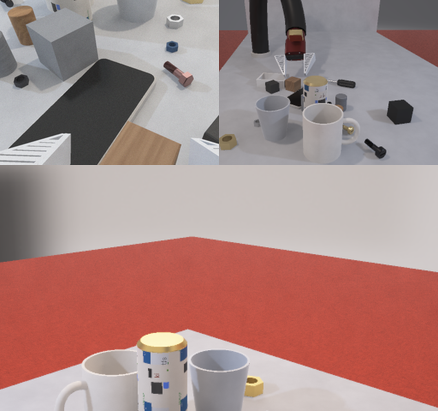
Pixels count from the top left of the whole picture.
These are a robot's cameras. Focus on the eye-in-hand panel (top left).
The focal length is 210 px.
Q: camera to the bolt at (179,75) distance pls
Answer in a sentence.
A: From the lens, the bolt at (179,75) is about 207mm away.
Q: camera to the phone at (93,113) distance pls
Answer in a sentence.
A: From the lens, the phone at (93,113) is about 183mm away.
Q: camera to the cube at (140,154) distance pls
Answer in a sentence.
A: From the lens, the cube at (140,154) is about 123mm away.
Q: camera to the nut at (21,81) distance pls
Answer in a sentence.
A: From the lens, the nut at (21,81) is about 232mm away.
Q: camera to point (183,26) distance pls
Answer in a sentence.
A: From the lens, point (183,26) is about 286mm away.
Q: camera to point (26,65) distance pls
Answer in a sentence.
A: From the lens, point (26,65) is about 252mm away.
